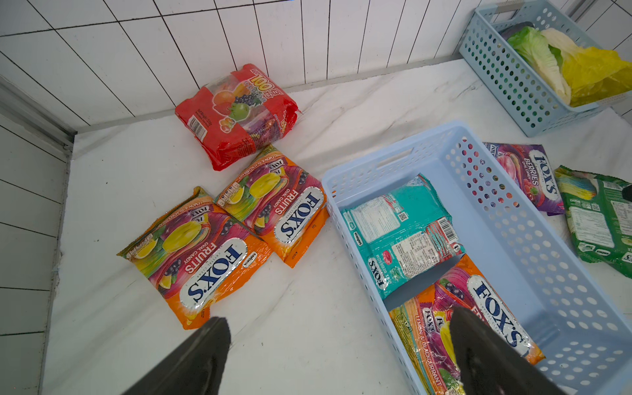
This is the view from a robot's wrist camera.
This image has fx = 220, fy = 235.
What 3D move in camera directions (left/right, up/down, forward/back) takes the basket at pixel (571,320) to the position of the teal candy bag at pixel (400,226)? 215 mm left, 111 mm up, 32 mm forward
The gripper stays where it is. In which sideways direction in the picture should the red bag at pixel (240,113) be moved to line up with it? Right
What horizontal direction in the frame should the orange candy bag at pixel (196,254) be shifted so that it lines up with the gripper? Right
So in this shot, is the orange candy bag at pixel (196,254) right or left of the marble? Left
